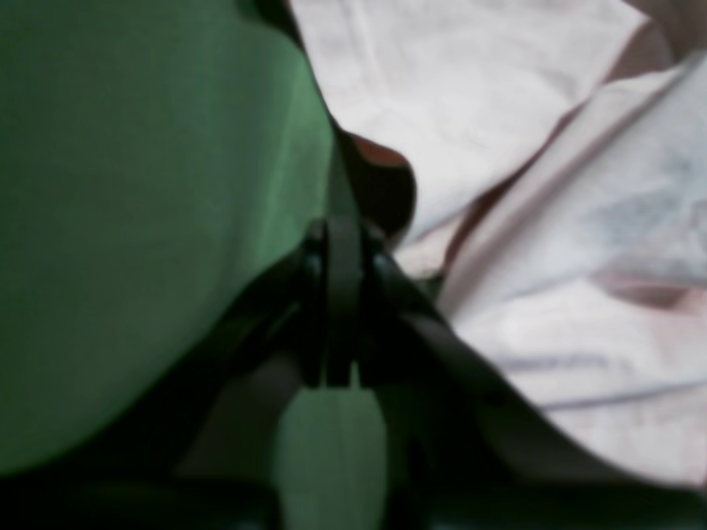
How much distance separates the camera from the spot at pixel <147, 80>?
about 5.6 in
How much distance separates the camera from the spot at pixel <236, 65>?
about 6.0 in
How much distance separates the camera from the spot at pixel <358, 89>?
about 6.3 in
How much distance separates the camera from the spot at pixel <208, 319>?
about 5.3 in
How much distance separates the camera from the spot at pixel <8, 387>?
about 4.6 in
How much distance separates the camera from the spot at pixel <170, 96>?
about 5.6 in
